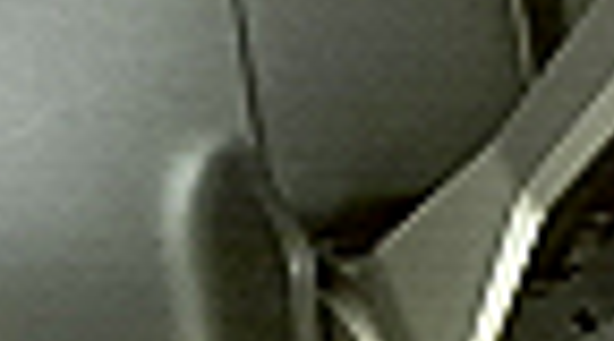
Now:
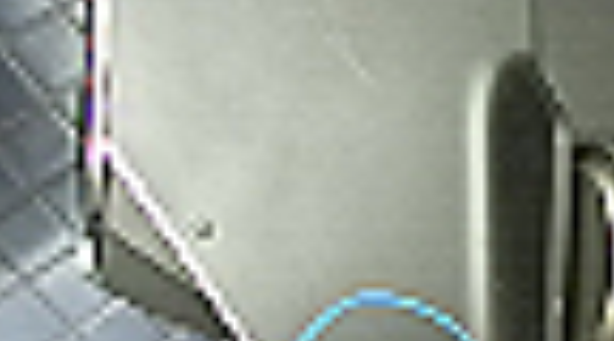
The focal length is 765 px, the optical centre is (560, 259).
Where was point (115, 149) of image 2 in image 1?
out of view
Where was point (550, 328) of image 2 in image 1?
out of view
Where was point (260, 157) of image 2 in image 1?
out of view
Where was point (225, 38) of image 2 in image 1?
out of view
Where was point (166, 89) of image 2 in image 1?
out of view
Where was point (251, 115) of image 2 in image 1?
out of view
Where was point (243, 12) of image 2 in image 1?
out of view
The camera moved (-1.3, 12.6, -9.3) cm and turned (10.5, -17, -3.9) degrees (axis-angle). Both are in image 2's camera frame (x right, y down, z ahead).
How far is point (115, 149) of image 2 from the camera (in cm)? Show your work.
Same point in image 1: out of view, so can't triangulate
Estimated depth: about 36.5 cm
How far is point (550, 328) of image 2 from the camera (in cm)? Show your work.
Same point in image 1: out of view, so can't triangulate
Estimated depth: about 41.4 cm
